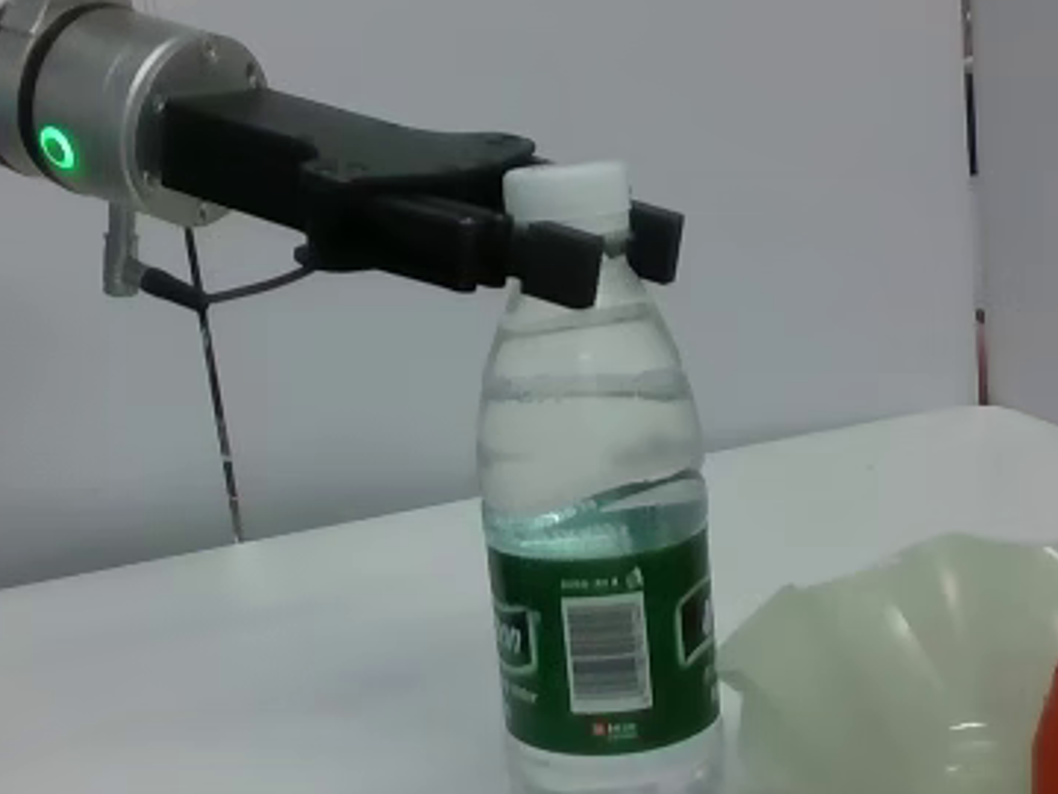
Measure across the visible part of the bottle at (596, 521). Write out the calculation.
Physical size ≈ 5.9 cm
Endpoints: (487, 529), (707, 513)
Apparent size = √((707 - 487)² + (529 - 513)²) = 221 px
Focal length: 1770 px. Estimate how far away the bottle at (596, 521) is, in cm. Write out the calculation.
Depth = focal length · physical size / apparent size = 1770 · 5.9 / 221 = 47.3 cm
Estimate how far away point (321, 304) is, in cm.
87.8
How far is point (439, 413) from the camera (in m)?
0.906
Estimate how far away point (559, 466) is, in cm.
45.9
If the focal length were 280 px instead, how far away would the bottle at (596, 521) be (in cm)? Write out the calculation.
Depth = focal length · physical size / apparent size = 280 · 5.9 / 221 = 7.5 cm
